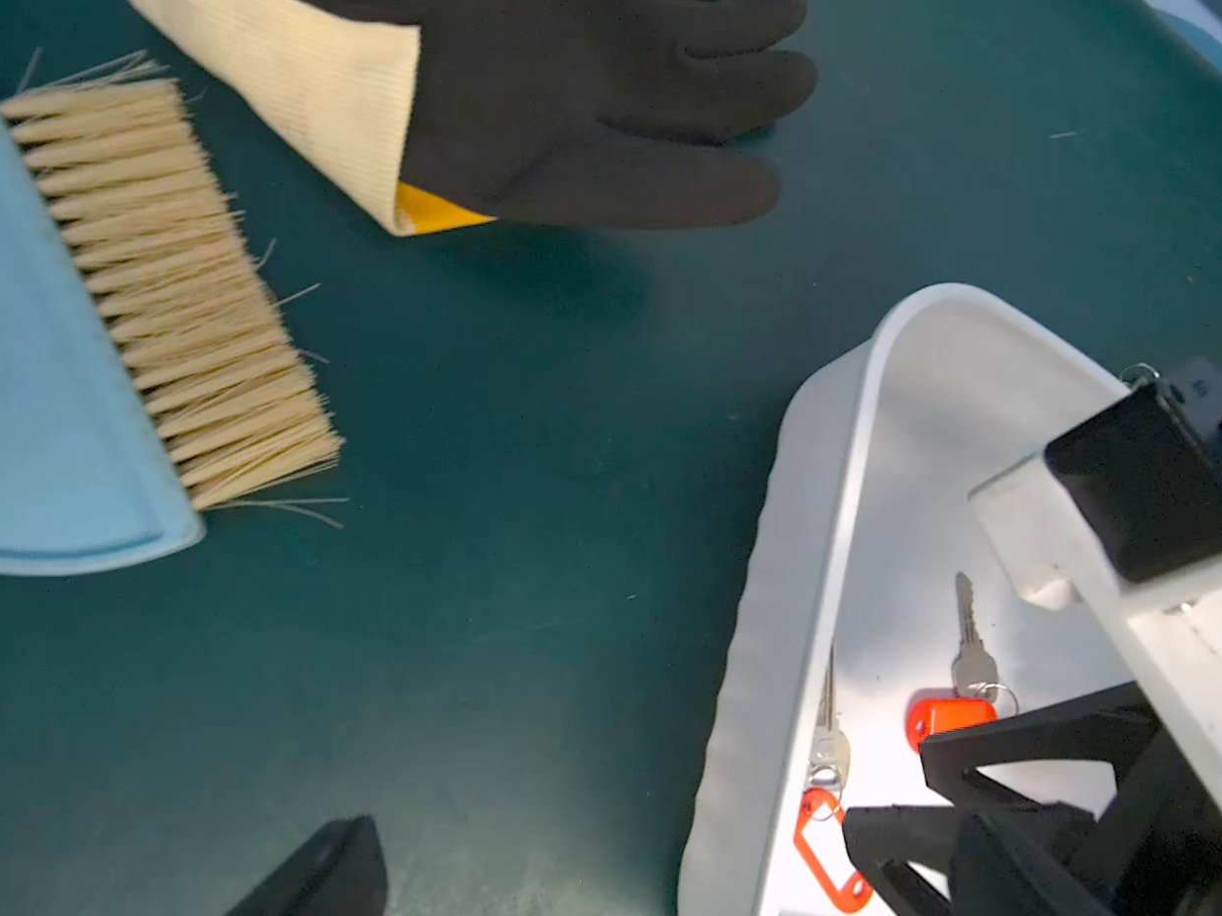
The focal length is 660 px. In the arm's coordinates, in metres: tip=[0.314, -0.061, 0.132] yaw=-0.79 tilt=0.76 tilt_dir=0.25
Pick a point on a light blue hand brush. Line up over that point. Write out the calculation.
Light blue hand brush: at (22, 375)
Going straight down, the gripper lands at: (497, 681)
Offset right in the picture: about -0.116 m
Offset up in the picture: about 0.074 m
Picture right, in the arm's axes = (cos(yaw), sin(yaw)) = (cos(-0.79), sin(-0.79)) = (0.704, -0.710)
Picture up, in the arm's axes = (-sin(yaw), cos(yaw)) = (0.710, 0.704)
Move = offset right * picture right + offset up * picture up = -0.116 * (0.704, -0.710) + 0.074 * (0.710, 0.704) = (-0.029, 0.134) m
New position = tip + move = (0.314, -0.061) + (-0.029, 0.134) = (0.285, 0.073) m
Distance to move = sqrt((-0.029)^2 + 0.134^2) = 0.137 m
Lined up to begin with (within 0.02 m)? 0.137 >= 0.02, so no
